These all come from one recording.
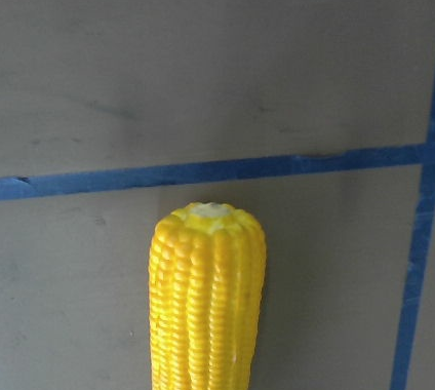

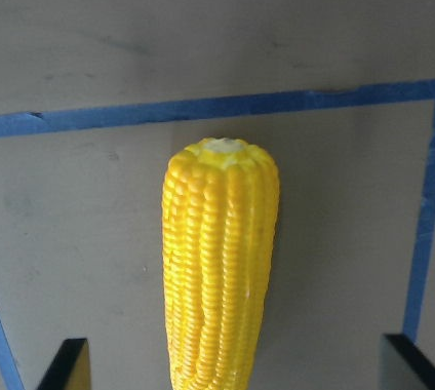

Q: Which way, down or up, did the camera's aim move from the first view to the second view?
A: Down
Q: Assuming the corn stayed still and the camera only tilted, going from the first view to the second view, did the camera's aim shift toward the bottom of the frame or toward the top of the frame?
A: Toward the bottom of the frame
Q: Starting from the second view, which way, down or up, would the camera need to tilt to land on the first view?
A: Up
